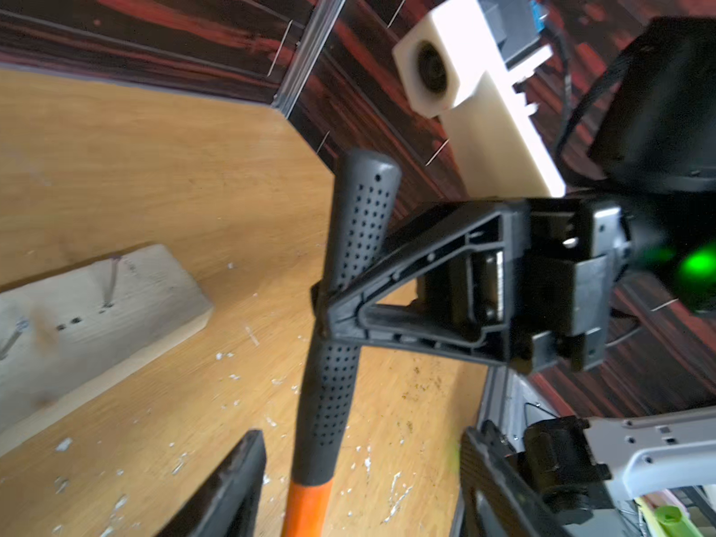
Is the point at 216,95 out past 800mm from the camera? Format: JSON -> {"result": false}
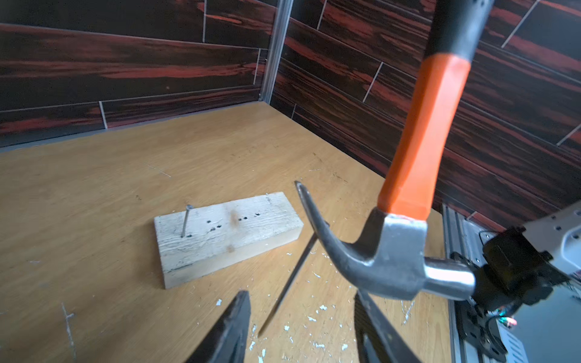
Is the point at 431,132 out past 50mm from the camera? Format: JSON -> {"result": true}
